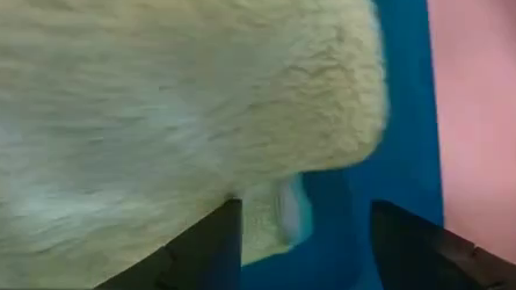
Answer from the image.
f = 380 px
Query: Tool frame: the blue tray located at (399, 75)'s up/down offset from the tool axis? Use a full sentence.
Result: The up/down move of the end effector in its own frame that lines it up with the blue tray located at (399, 75) is 3.2 centimetres up.
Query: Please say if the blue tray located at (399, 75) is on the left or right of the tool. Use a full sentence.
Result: The blue tray located at (399, 75) lies to the gripper's right.
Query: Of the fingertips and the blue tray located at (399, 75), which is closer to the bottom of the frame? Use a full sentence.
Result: The fingertips are nearer the bottom of the frame than the blue tray located at (399, 75).
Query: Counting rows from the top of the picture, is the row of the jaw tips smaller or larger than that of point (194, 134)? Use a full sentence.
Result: The row number is larger for the jaw tips.
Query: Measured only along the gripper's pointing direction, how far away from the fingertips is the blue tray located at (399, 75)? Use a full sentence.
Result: In the pointing direction, the distance still to close between the jaws and the blue tray located at (399, 75) is 4.2 centimetres.
